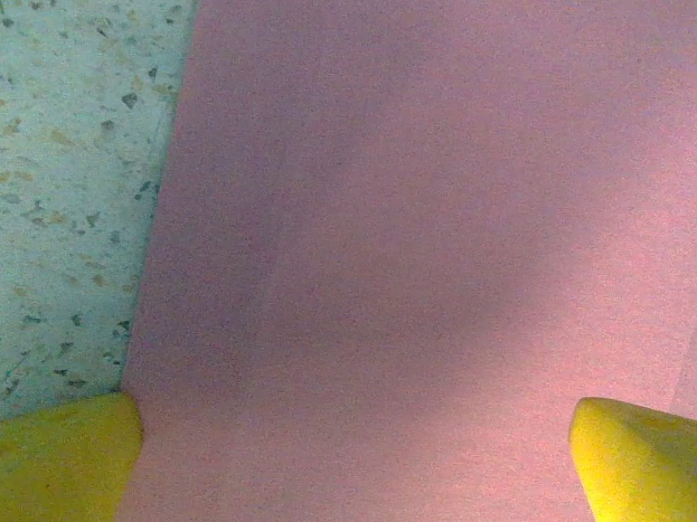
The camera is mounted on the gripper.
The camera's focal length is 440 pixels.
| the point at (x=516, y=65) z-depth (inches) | 4 |
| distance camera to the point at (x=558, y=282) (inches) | 5 |
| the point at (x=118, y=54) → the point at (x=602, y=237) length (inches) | 5 |
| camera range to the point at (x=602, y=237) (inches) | 5 |
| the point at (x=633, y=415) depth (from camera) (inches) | 3 |
